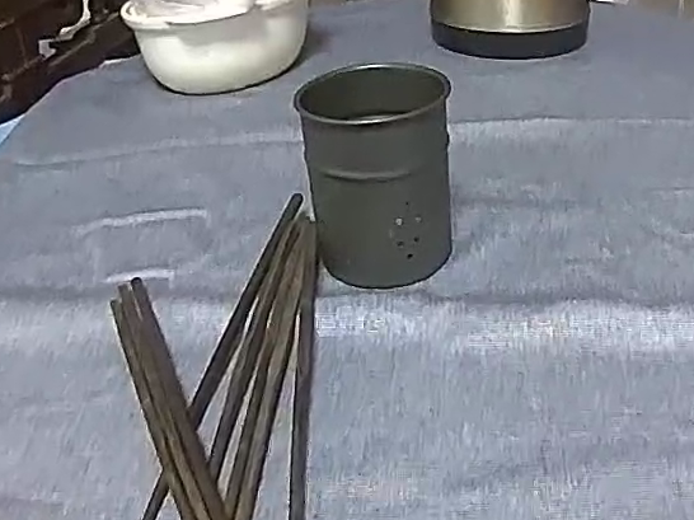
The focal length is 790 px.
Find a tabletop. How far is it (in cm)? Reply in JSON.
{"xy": [684, 458], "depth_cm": 31.7}
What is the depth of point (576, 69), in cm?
66.5
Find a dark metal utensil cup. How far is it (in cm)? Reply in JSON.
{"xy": [376, 176], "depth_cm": 37.5}
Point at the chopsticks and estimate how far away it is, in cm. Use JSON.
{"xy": [235, 420], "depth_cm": 34.8}
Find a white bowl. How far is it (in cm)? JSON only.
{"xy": [216, 34], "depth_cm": 60.6}
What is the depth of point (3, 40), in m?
0.652
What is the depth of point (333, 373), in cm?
36.9
